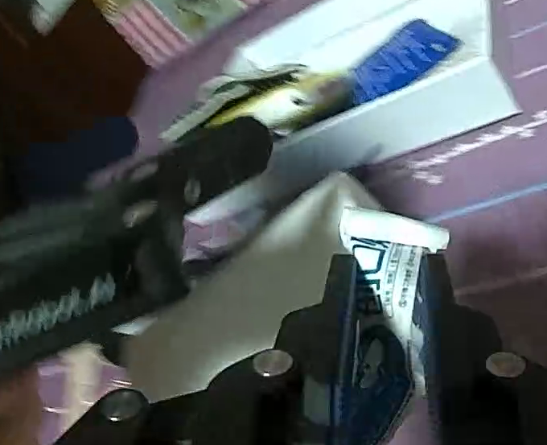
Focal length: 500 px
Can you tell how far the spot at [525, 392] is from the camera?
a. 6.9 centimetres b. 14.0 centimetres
a
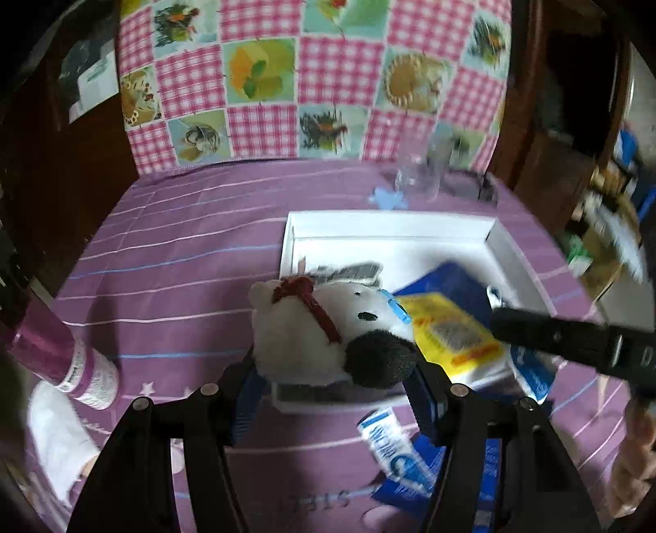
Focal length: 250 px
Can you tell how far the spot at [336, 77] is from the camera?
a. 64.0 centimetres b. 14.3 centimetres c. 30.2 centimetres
c
